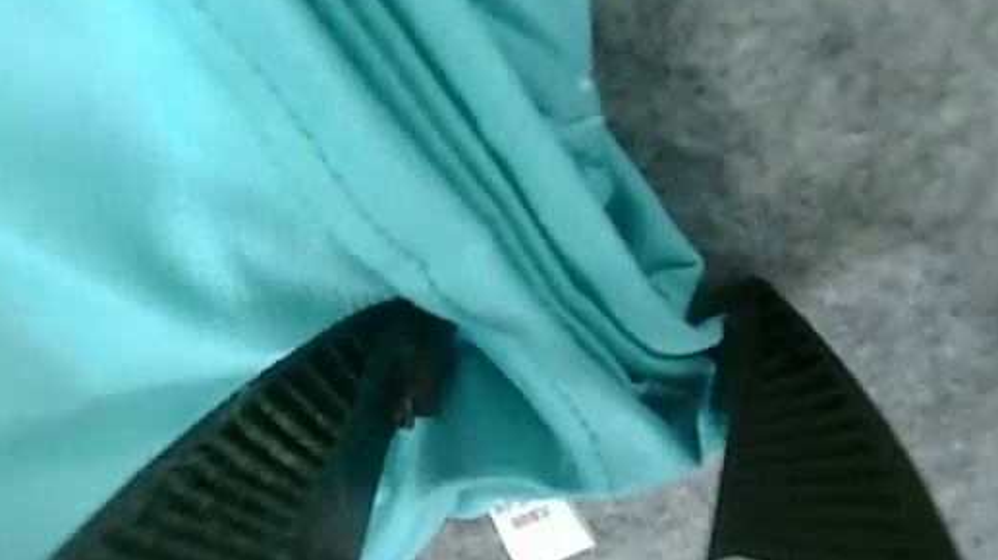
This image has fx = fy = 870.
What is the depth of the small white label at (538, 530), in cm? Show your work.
Real size ≈ 1.4 cm
Edge pixels: (504, 545), (577, 513)
Apparent size = sqrt((577 - 504)^2 + (545 - 513)^2) = 80 px
Depth = focal length * real size / apparent size = 870 * 1.4 / 80 = 15.2 cm
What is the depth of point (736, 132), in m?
0.102
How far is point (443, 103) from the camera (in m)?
0.098
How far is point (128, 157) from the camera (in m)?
0.110
